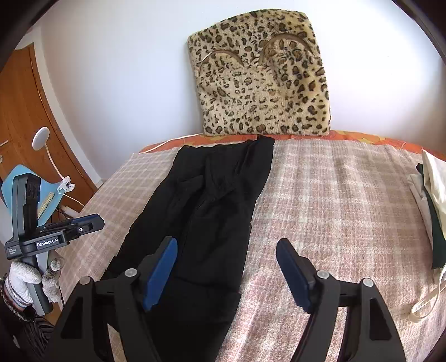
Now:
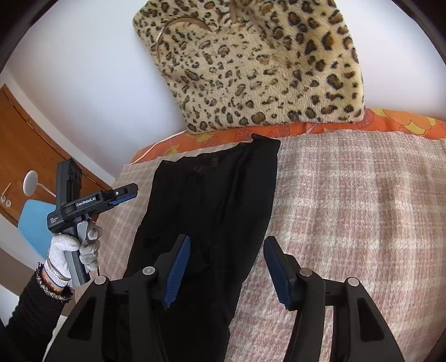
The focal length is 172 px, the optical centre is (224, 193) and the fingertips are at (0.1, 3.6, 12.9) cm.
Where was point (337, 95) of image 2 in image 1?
[312, 118]
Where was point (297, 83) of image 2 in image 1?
[289, 109]
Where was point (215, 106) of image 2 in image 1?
[232, 116]
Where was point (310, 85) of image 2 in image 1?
[297, 111]
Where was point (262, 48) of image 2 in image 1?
[273, 85]
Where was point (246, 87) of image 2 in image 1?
[257, 107]
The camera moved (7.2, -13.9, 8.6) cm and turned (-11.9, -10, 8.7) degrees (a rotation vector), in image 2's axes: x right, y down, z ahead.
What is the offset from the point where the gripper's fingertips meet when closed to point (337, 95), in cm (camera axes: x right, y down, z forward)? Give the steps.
Same point in image 1: (312, 118)
Lens distortion: too large to triangulate
Depth: about 17.2 cm
Right of the camera: about 15.7 cm
Down from the camera: about -13.6 cm
Offset = (right, down, depth) - fingertips = (15.7, -13.6, 17.2) - (0.1, 3.6, 12.9) = (15.6, -17.2, 4.3) cm
Would closing now pinch that exact spot? no
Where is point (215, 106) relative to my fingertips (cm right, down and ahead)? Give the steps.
Same point in image 1: (232, 116)
Lens distortion: small
Corrected for the turn = (232, 116) rotated by (11.9, 10, -8.7) degrees = (249, 63)
Parallax in y = 63 - 106 = -43 px
Pixels from centre = 63 - 193 = -130 px
Depth = (focal length * move down - pixels from centre * move ahead) / parallax = (172 * (-13.9) - (-130) * 8.6) / (-43) = (-2390.8 - (-1118)) / (-43) = -1272.8 / (-43) = 29.6 cm
Right of the camera: about -1.7 cm
Down from the camera: about -16.6 cm
Offset = (right, down, depth) - fingertips = (-1.7, -16.6, 29.6) - (0.1, 3.6, 12.9) = (-1.8, -20.2, 16.7) cm
Would closing now pinch that exact spot? no
